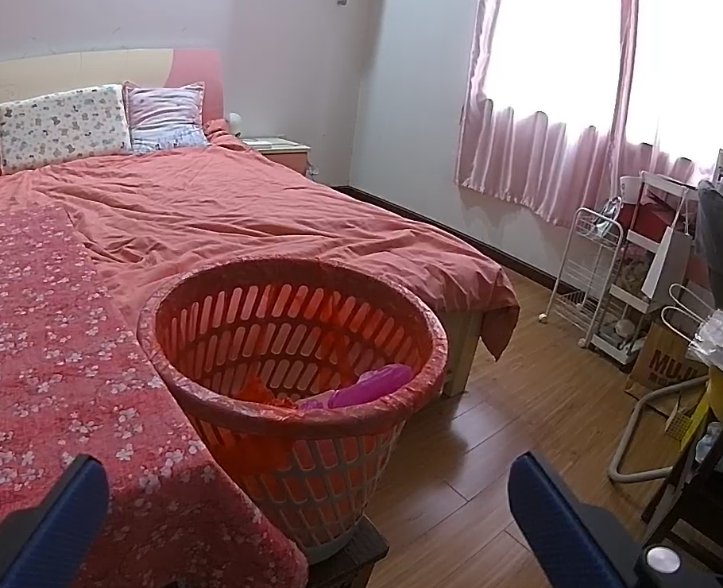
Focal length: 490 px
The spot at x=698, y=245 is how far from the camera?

around 109.3 centimeters

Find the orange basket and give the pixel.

x=298, y=362

